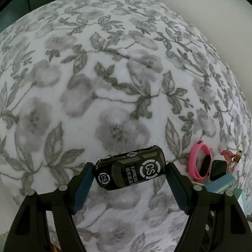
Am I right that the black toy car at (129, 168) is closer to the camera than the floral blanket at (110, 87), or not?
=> yes
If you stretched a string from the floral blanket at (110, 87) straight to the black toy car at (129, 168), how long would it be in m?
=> 0.112
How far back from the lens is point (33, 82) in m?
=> 0.134
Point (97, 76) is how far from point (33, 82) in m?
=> 0.104
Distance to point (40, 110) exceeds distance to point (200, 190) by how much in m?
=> 0.071
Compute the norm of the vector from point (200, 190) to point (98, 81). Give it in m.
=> 0.168
